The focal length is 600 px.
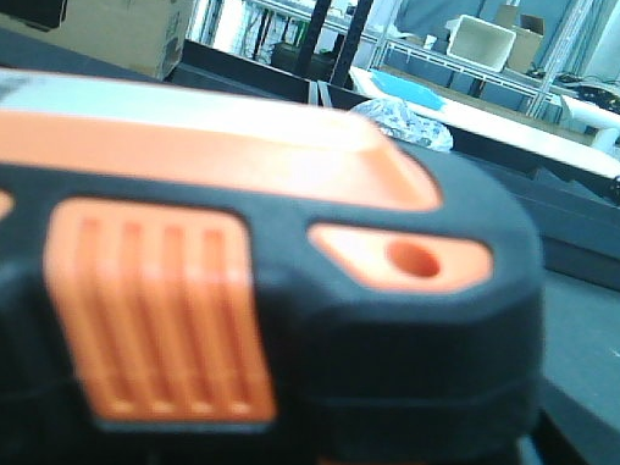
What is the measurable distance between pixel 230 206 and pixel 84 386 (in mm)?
23

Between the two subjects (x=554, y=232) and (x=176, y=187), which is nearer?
(x=176, y=187)

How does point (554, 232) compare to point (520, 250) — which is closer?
point (520, 250)

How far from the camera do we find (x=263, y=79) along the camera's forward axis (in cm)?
153.5

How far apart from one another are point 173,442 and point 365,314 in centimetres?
2.7

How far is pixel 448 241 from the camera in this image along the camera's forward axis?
64 millimetres

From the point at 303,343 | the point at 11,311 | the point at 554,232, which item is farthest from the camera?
the point at 554,232

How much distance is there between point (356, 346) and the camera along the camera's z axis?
0.269ft

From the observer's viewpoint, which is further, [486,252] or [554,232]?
[554,232]

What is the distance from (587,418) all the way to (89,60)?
673mm

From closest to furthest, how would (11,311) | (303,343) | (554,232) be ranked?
(11,311)
(303,343)
(554,232)

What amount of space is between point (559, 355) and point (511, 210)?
0.564m

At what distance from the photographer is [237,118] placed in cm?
8.3

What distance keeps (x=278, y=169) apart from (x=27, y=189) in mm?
27

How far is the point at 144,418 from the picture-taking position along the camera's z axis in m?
0.062

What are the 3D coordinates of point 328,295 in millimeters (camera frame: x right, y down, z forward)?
(2, 6, 57)

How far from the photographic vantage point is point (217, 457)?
77 millimetres

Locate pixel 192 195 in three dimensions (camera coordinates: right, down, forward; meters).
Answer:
(-0.012, -0.004, 0.063)

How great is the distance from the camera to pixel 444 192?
0.072 m

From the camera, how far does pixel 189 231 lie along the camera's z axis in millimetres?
60

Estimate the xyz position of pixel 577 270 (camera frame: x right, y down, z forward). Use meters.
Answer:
(0.345, 0.049, 0.794)

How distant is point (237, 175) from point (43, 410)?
3.1 centimetres

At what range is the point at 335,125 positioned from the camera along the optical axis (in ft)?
0.287
